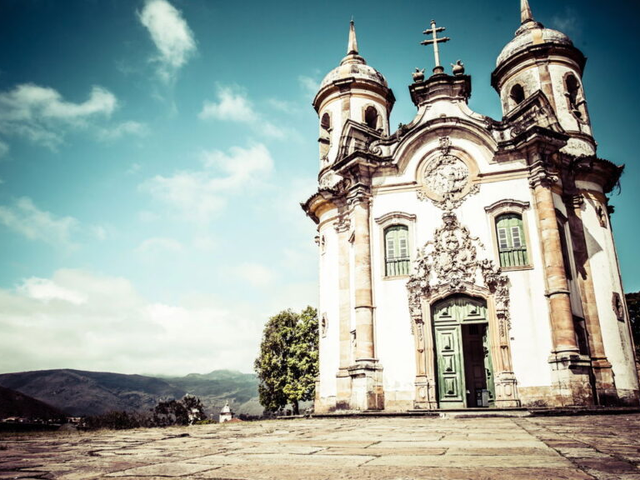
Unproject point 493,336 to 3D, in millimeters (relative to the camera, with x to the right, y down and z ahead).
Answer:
(5958, 3290, 15740)

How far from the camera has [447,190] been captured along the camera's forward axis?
17.8 m

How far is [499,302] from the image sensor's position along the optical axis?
52.1 ft

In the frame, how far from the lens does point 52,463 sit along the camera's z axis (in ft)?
11.3

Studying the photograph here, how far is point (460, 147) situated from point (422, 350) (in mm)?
7930

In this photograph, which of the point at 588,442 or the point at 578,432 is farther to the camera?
the point at 578,432

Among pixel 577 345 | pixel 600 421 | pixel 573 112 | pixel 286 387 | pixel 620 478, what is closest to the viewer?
pixel 620 478

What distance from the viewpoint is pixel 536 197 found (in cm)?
1658

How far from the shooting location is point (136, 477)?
8.21 ft

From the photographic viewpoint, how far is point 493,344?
51.5ft

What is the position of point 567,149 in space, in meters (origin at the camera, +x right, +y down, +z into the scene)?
(11.14, -4.06, 20.57)

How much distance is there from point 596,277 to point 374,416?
34.7ft

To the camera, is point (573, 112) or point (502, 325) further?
point (573, 112)

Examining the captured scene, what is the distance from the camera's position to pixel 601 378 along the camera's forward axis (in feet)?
51.8

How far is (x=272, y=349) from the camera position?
31.9 metres

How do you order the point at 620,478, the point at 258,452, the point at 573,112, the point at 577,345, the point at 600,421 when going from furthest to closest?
the point at 573,112
the point at 577,345
the point at 600,421
the point at 258,452
the point at 620,478

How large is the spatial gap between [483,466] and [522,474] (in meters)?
0.36

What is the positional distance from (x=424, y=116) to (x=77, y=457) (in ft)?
59.2

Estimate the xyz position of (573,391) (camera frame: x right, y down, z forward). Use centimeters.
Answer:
(770, 458, 1389)

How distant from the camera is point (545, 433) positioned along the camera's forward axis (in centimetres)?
551

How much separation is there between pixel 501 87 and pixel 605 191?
7.43 metres

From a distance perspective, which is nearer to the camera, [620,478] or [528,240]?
[620,478]

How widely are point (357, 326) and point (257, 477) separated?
1487cm
